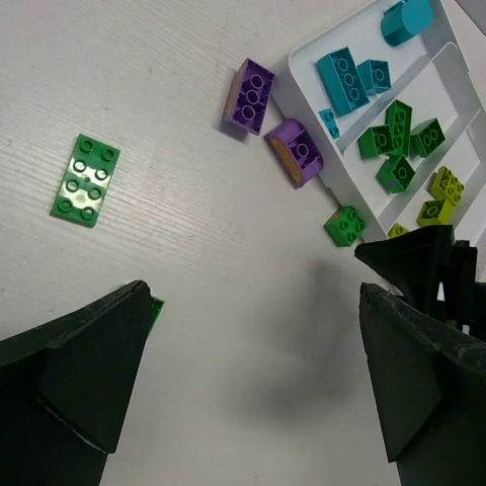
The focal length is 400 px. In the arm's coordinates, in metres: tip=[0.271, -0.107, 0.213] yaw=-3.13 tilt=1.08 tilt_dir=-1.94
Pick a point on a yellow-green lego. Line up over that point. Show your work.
Yellow-green lego: pixel (435, 212)
Where the gripper would land: (119, 284)
Offset right in the image: about 0.365 m
Offset up in the image: about 0.087 m
Image right, in the arm's axes = (cos(yaw), sin(yaw)) = (cos(-3.13), sin(-3.13)) = (-1.000, -0.012)
Image up, in the arm's axes = (-sin(yaw), cos(yaw)) = (0.012, -1.000)
Move = offset right * image right + offset up * image up = 0.365 * (-1.000, -0.012) + 0.087 * (0.012, -1.000) = (-0.364, -0.091) m
Target = tip + move = (0.271, -0.107) + (-0.364, -0.091) = (-0.093, -0.198) m
Length of the move = sqrt((-0.364)^2 + (-0.091)^2) = 0.375 m
Lined up to begin with (within 0.02 m)? 0.375 >= 0.02, so no
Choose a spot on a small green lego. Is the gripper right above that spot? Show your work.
Small green lego: pixel (395, 174)
Where the gripper would land: (119, 284)
Offset right in the image: about 0.294 m
Offset up in the image: about 0.125 m
Image right, in the arm's axes = (cos(yaw), sin(yaw)) = (cos(-3.13), sin(-3.13)) = (-1.000, -0.012)
Image up, in the arm's axes = (-sin(yaw), cos(yaw)) = (0.012, -1.000)
Move = offset right * image right + offset up * image up = 0.294 * (-1.000, -0.012) + 0.125 * (0.012, -1.000) = (-0.292, -0.129) m
Target = tip + move = (0.271, -0.107) + (-0.292, -0.129) = (-0.021, -0.236) m
Length of the move = sqrt((-0.292)^2 + (-0.129)^2) = 0.319 m
Lined up (within 0.02 m)? 0.319 >= 0.02, so no
